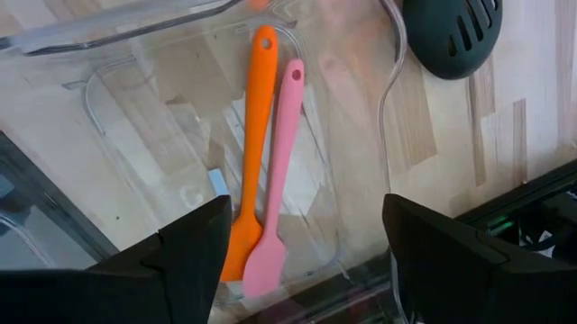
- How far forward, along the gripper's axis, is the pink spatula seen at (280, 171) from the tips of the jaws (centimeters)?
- Still 11.7 centimeters.
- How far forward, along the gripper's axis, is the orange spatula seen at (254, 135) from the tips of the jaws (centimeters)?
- Still 10.7 centimeters.
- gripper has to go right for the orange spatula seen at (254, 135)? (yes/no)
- no
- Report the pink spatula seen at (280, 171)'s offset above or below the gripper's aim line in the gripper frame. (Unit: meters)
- In the gripper frame, the vertical correction needed to align with the pink spatula seen at (280, 171) is 0.033 meters down.
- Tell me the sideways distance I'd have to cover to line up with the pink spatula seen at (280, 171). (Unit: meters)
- Roughly 0.015 meters to the left for the pink spatula seen at (280, 171).
